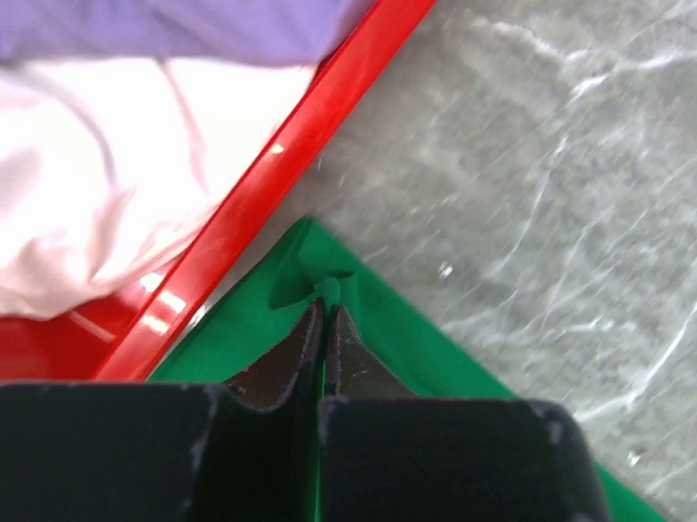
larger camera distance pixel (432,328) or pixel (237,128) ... pixel (432,328)
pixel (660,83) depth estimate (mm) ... 222
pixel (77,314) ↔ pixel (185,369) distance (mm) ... 55
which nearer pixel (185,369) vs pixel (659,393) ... pixel (185,369)
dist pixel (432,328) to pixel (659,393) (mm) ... 153
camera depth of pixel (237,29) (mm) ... 171
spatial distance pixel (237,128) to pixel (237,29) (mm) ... 39
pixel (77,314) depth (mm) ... 194
